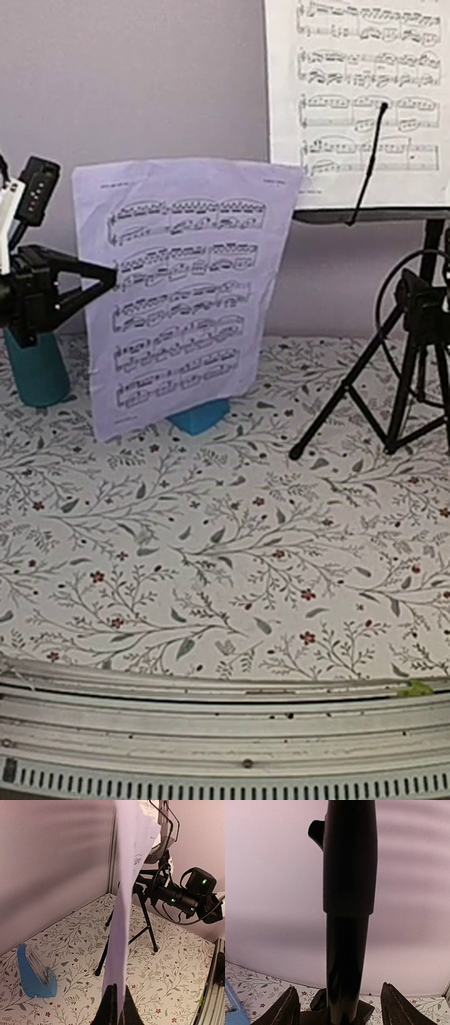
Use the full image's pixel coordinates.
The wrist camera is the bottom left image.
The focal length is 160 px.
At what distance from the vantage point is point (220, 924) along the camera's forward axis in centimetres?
70.9

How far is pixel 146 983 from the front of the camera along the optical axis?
524mm

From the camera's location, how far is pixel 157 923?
807 mm

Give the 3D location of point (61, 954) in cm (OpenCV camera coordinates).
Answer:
(-20.4, 16.6, 59.8)

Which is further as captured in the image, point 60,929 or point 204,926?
point 204,926

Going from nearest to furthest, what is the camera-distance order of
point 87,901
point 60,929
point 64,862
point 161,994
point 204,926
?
1. point 161,994
2. point 64,862
3. point 60,929
4. point 204,926
5. point 87,901

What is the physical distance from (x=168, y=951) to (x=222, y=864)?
46.9 cm

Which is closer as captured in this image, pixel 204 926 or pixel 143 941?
pixel 143 941

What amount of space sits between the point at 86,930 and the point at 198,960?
0.525 meters

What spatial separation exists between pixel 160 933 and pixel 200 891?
41.5 cm

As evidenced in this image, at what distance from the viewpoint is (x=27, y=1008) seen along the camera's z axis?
40.0cm

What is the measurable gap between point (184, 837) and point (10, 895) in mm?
772

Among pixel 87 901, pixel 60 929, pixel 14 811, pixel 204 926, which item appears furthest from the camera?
pixel 87 901

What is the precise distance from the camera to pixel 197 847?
62.0 cm

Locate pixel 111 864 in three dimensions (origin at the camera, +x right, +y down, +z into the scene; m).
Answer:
(-0.008, -0.290, 0.937)

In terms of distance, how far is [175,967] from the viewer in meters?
0.585

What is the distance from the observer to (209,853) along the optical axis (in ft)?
1.958

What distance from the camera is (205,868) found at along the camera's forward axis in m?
0.639

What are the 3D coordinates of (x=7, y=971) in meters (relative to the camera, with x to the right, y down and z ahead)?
(-0.399, 0.224, 0.491)

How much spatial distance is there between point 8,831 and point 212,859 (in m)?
0.818

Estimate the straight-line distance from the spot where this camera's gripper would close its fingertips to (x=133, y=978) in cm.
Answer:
49.0

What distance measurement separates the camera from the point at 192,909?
389 mm

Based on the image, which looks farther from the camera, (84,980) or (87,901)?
(87,901)

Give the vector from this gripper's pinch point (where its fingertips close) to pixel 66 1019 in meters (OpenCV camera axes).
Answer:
(-0.144, 0.271, 0.302)

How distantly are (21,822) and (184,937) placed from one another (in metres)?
0.848

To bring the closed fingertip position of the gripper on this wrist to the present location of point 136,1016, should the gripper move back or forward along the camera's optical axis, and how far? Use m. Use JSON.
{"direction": "back", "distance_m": 0.034}

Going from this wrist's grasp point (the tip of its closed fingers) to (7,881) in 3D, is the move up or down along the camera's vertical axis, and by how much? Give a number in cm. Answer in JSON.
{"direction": "up", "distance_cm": 15.8}
